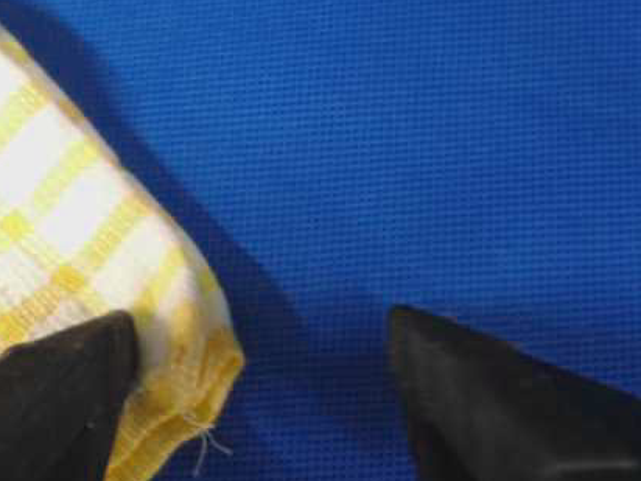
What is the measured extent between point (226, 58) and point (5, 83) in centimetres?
3.9

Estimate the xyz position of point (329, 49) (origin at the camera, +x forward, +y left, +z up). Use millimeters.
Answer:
(185, -1, 34)

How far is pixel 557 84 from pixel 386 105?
0.030 m

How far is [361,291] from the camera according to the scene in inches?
6.67

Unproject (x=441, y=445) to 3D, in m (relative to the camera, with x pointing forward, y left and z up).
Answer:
(0.130, -0.016, -0.027)

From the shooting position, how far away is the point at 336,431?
0.162 meters

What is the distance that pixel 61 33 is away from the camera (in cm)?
19.0

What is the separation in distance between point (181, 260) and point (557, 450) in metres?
0.082

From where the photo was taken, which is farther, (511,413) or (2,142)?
(2,142)

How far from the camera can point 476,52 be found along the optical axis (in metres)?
0.183

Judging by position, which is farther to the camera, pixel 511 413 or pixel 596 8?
pixel 596 8

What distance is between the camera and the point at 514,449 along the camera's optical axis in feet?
0.321

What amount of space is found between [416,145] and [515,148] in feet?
0.056

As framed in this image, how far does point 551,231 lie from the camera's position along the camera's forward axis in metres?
0.171

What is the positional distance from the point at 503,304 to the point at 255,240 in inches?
1.69

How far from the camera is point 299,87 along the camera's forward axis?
18.2cm

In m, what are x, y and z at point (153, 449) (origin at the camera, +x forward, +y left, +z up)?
(0.155, 0.026, -0.033)

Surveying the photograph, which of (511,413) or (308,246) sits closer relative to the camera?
(511,413)

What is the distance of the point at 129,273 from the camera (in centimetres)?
16.3

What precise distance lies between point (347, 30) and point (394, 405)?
69 mm

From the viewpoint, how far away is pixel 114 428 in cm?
13.8
